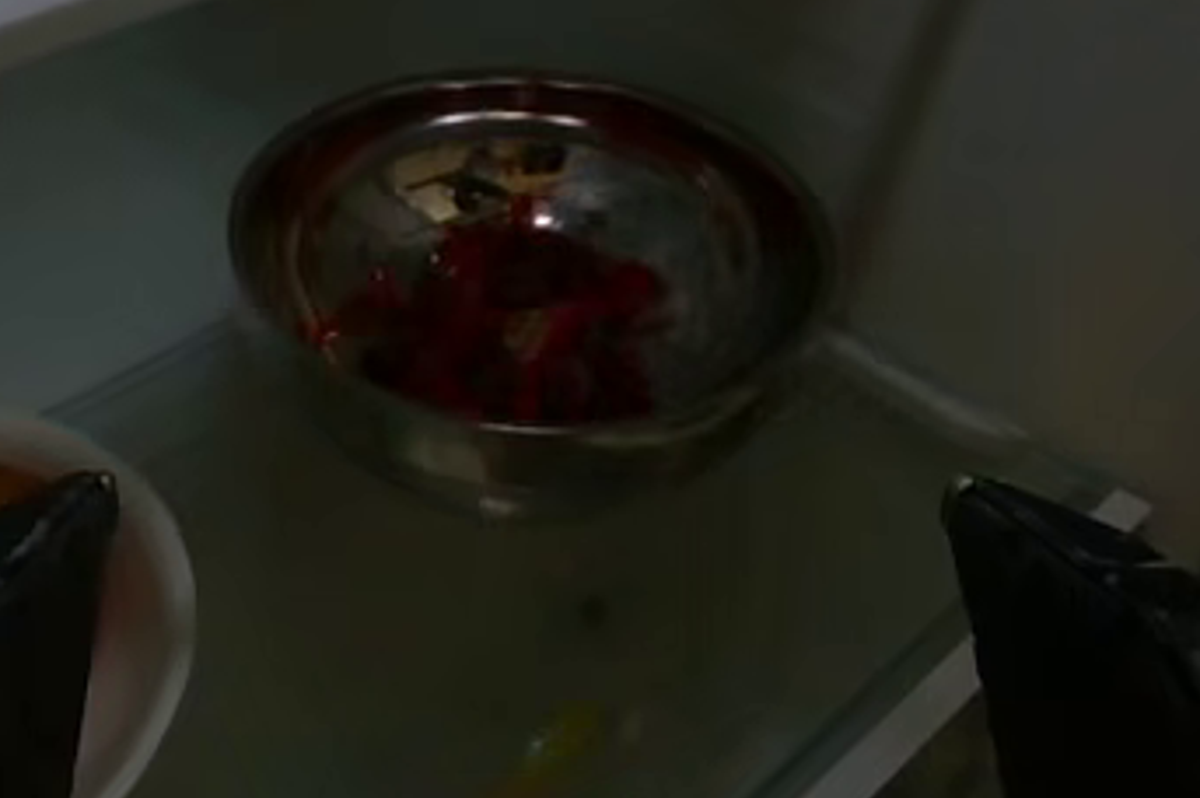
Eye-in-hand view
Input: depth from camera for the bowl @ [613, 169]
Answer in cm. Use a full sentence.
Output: The z-distance from the camera to the bowl @ [613, 169] is 47 cm.
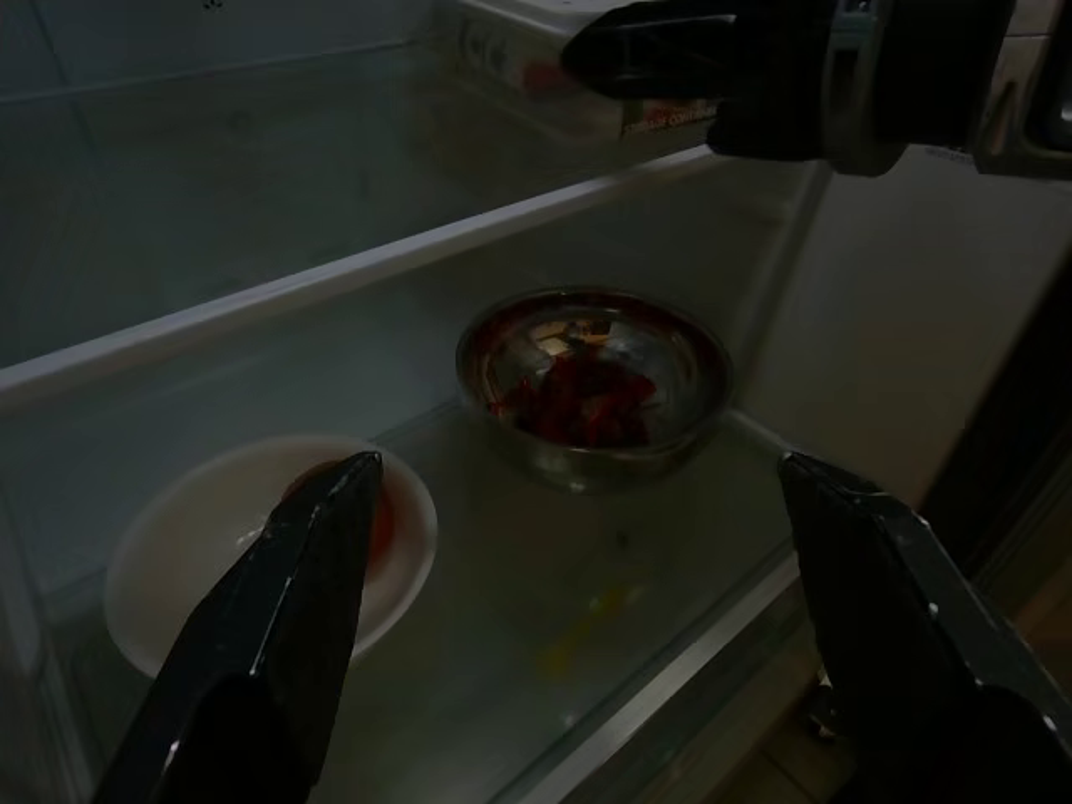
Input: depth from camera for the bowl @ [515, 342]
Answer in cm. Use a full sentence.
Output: The z-distance from the camera to the bowl @ [515, 342] is 49 cm.
